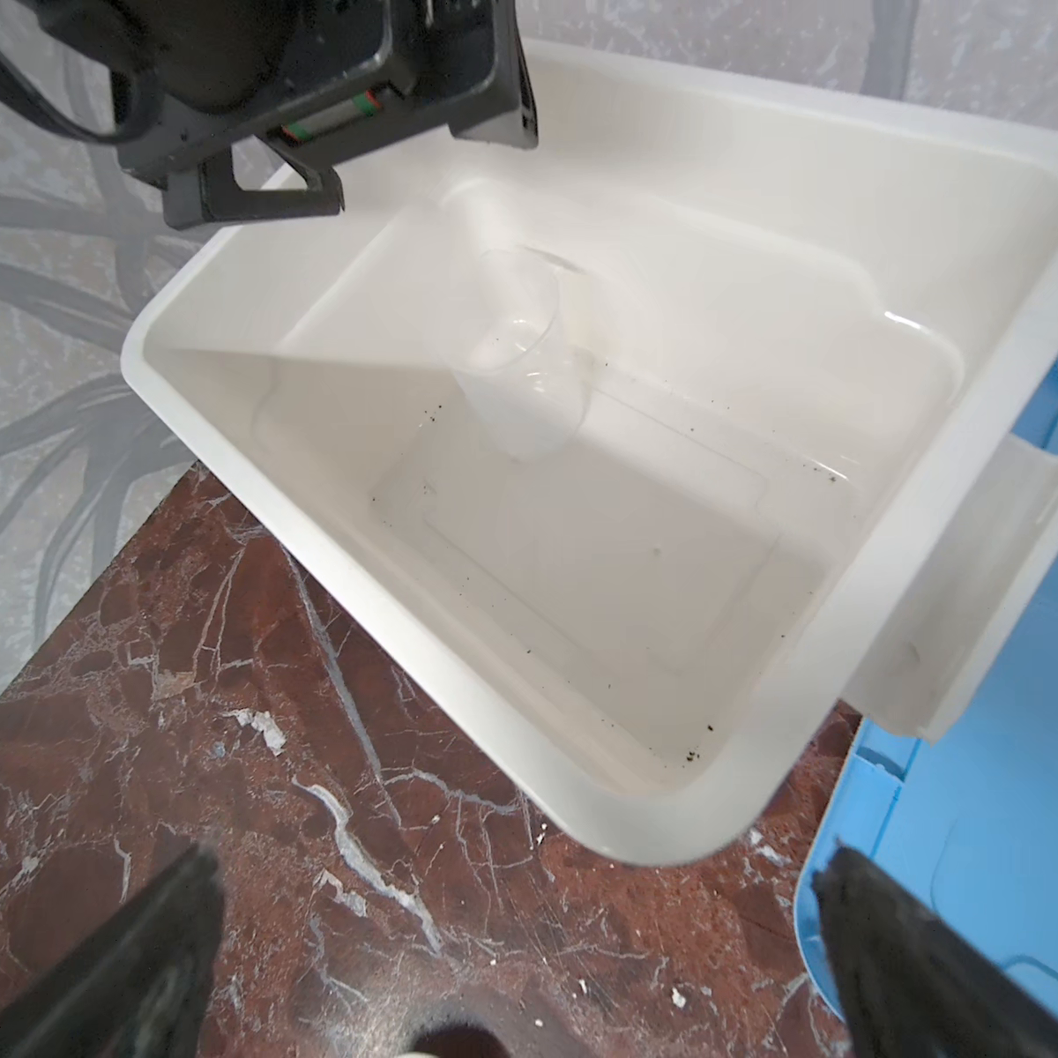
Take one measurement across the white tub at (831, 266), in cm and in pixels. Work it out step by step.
Actual size ≈ 23.7 cm
Edge pixels: (397, 660), (959, 115)
Size in the image = √((959 - 397)² + (660 - 115)²) = 783 px
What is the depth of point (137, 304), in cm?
47.8
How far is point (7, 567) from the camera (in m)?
0.487
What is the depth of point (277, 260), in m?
0.308
